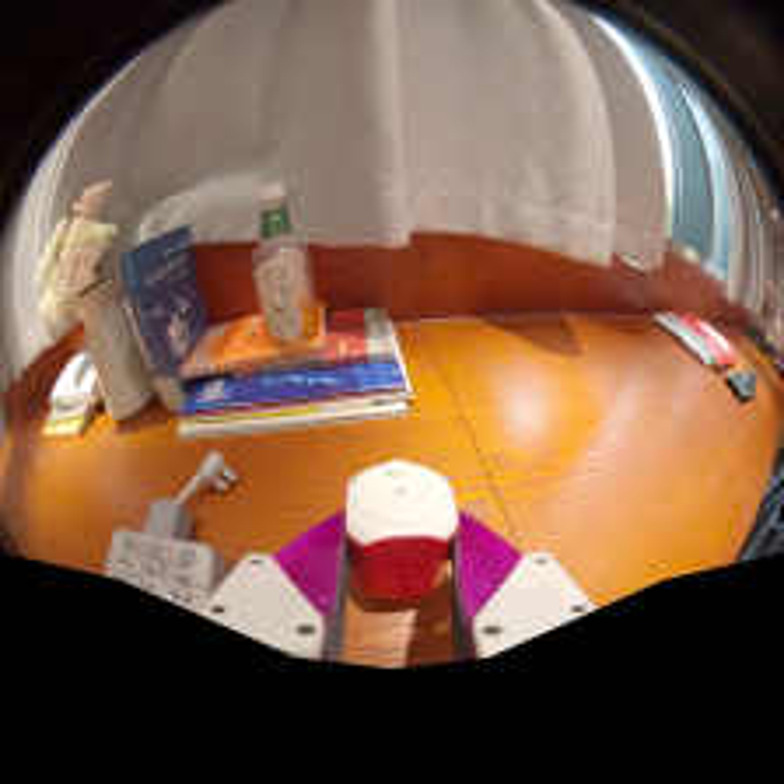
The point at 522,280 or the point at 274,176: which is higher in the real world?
the point at 274,176
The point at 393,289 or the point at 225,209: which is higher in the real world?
the point at 225,209
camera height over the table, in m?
0.236 m
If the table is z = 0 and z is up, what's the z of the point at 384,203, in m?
0.216 m
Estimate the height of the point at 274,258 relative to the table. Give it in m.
0.171 m
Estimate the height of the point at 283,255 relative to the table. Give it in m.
0.172 m
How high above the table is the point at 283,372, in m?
0.029 m
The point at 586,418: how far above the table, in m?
0.000 m
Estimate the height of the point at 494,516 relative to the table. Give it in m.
0.000 m
